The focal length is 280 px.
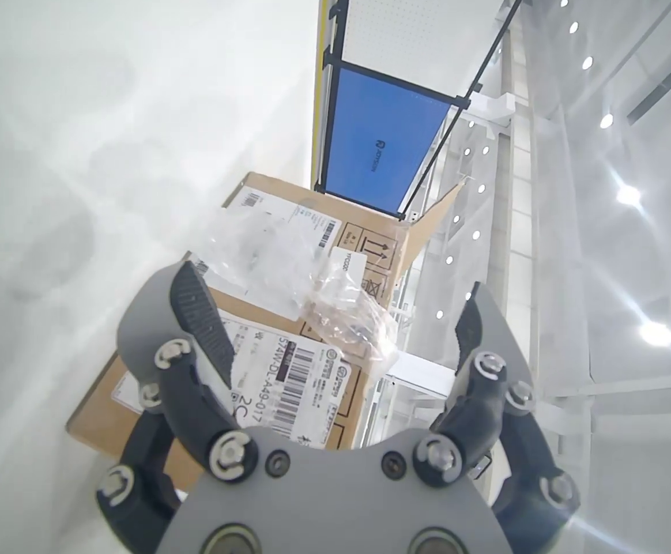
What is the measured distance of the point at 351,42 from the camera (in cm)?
191.1

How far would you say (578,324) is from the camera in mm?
4202

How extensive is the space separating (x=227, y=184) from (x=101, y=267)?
4.70 inches

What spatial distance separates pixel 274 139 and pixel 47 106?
21.6 centimetres

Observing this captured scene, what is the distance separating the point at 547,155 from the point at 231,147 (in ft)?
23.563

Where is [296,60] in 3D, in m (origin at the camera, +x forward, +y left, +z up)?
(0.260, 0.039, 0.214)

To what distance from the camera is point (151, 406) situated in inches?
2.94

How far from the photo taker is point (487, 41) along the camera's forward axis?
1.645 meters

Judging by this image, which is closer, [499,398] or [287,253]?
[499,398]

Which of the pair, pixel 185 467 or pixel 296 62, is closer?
pixel 185 467

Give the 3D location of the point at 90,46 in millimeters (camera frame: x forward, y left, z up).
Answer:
(93, 94, 88)

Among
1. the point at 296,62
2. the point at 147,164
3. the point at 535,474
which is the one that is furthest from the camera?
the point at 296,62

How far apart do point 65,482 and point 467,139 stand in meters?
8.104

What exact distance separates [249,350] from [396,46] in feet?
7.913

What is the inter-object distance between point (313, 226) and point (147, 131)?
124 millimetres

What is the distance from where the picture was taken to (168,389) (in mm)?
70

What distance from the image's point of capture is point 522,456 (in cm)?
7.0

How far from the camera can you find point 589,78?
4.541 meters

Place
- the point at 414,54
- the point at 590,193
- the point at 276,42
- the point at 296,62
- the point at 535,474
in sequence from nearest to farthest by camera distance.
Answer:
the point at 535,474 → the point at 276,42 → the point at 296,62 → the point at 414,54 → the point at 590,193

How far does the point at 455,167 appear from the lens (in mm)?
6628

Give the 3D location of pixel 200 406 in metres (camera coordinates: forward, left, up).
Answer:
(0.069, 0.034, -0.033)

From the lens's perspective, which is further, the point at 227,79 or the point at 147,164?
the point at 227,79

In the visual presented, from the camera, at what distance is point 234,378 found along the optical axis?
0.505ft
